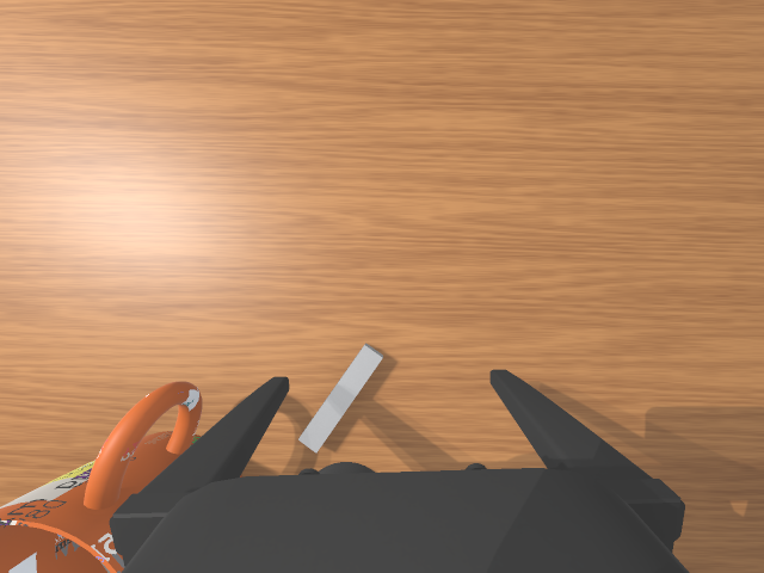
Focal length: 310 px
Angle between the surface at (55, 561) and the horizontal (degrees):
87
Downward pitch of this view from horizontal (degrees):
86
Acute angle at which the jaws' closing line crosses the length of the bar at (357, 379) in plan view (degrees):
53
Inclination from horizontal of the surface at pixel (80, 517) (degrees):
90
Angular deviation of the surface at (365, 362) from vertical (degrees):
90
